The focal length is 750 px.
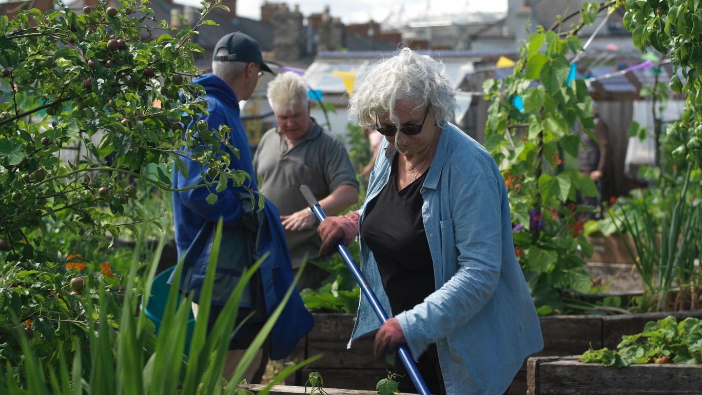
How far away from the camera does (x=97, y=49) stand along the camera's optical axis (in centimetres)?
190

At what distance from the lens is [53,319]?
5.57 feet

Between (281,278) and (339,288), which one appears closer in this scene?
(281,278)

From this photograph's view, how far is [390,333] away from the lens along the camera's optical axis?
2.08 metres

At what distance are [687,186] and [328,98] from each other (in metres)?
8.74

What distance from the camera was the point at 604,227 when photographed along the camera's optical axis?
7.41 m

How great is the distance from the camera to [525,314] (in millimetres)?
2328

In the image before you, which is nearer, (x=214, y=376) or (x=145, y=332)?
(x=214, y=376)

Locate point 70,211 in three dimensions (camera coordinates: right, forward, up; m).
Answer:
(-0.91, 2.44, -0.05)

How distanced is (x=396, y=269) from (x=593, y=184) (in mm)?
2128

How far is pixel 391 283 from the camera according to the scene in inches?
96.8

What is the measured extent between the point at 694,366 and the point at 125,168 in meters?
2.15

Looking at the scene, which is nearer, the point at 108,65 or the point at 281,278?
the point at 108,65

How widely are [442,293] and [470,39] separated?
23.6 meters

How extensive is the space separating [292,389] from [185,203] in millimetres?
968

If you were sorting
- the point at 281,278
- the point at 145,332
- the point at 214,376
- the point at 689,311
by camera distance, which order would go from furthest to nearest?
the point at 689,311
the point at 281,278
the point at 145,332
the point at 214,376

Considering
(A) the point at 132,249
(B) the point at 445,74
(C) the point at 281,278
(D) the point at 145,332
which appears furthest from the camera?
(A) the point at 132,249

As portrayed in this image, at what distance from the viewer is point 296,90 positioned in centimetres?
407

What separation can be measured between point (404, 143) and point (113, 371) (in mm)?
1218

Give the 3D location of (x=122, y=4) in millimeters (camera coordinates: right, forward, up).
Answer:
(-621, 2031, 523)

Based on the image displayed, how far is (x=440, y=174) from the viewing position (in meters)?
2.22

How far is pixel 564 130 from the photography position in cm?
391

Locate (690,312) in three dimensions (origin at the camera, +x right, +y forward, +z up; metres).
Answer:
(1.72, 3.79, -0.58)
